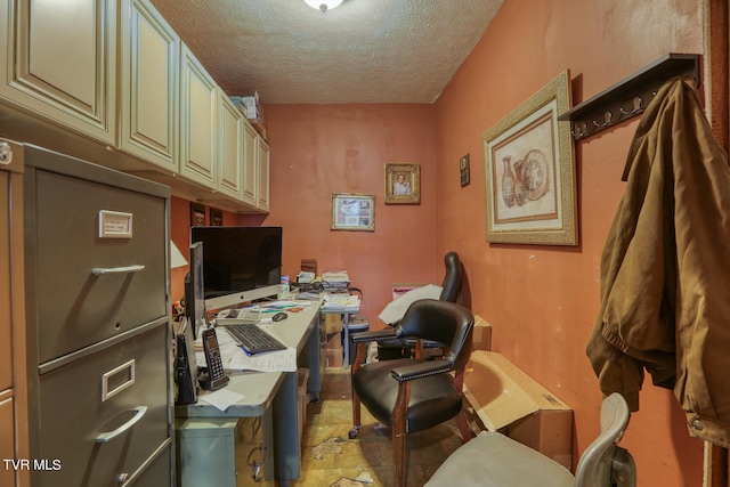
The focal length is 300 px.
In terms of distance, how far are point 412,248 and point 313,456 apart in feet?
6.82

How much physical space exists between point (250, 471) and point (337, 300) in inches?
61.3

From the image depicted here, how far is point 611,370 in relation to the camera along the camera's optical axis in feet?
2.80

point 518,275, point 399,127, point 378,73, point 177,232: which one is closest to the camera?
point 518,275

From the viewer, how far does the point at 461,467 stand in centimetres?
109

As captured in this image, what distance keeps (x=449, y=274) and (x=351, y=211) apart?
1258 mm

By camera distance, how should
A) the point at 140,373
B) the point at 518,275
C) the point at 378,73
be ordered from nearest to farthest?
1. the point at 140,373
2. the point at 518,275
3. the point at 378,73

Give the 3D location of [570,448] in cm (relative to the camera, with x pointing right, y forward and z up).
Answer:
(92, 134, -92)

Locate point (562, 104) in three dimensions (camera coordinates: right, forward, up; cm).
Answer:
(87, 132, 61)

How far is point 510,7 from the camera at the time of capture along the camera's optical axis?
176cm

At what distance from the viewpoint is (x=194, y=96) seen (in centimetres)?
169

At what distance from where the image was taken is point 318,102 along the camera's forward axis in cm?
312

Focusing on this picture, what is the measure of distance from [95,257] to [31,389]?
10.3 inches

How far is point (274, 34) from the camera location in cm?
206

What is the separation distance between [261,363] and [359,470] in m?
0.97

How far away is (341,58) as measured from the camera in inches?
92.5

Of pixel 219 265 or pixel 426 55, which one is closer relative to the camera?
pixel 219 265

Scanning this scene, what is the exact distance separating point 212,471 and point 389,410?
30.7 inches

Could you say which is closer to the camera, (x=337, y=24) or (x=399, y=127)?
(x=337, y=24)

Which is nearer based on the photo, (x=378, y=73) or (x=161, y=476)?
(x=161, y=476)

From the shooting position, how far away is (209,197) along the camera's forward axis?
87.9 inches

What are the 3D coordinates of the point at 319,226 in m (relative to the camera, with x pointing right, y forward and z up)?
(-0.48, 3.21, 0.18)

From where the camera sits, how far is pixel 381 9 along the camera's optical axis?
72.6 inches
